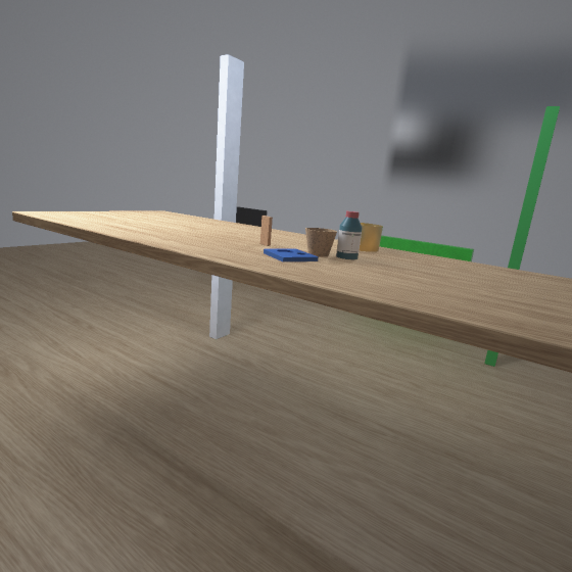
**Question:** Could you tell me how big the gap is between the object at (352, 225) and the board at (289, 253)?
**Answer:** about 8.2 centimeters

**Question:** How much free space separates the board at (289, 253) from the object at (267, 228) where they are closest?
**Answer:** about 9.7 centimeters

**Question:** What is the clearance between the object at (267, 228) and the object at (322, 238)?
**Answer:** about 10.5 centimeters

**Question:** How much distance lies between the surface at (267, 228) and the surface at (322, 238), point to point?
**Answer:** about 17.2 centimeters

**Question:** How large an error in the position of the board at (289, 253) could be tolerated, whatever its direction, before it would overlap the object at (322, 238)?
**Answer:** about 2.0 centimeters

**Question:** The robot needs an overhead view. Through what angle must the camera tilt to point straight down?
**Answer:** about 75 degrees

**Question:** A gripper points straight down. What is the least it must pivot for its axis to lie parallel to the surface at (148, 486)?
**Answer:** about 90 degrees

